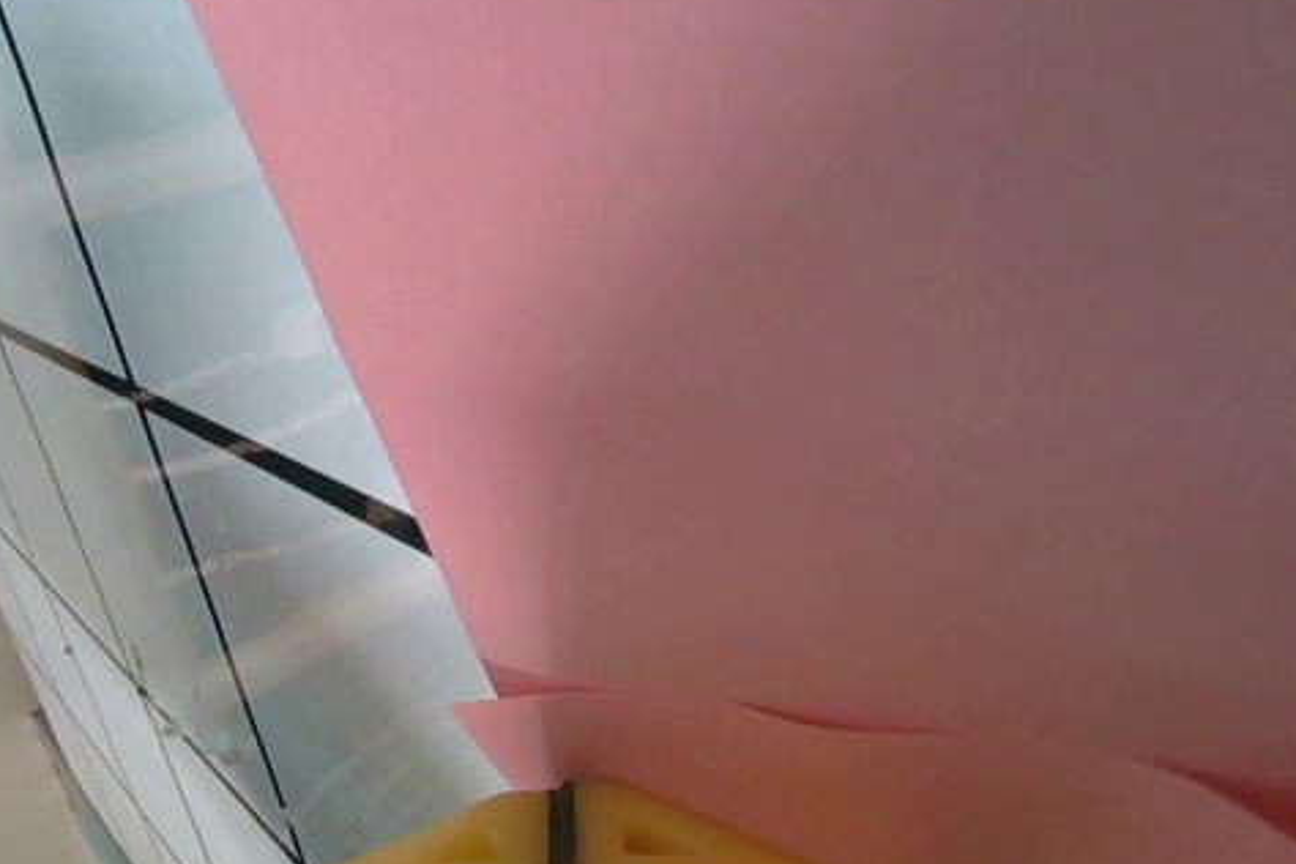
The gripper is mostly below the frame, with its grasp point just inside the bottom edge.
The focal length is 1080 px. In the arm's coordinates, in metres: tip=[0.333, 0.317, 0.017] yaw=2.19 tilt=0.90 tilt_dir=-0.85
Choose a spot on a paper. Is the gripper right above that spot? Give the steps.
Paper: pixel (898, 195)
Where the gripper would land: (611, 818)
Error right in the picture ~ 0.021 m
Error up in the picture ~ 0.062 m
Picture right, in the arm's axes = (cos(yaw), sin(yaw)) = (cos(2.19), sin(2.19)) = (-0.580, 0.814)
Picture up, in the arm's axes = (-sin(yaw), cos(yaw)) = (-0.814, -0.580)
Move = error right * picture right + error up * picture up = 0.021 * (-0.580, 0.814) + 0.062 * (-0.814, -0.580) = (-0.063, -0.019) m
Goal = tip + move = (0.333, 0.317) + (-0.063, -0.019) = (0.270, 0.298) m
Distance to move = sqrt((-0.063)**2 + (-0.019)**2) = 0.066 m
Lined up (within 0.02 m)? 0.066 >= 0.02, so no
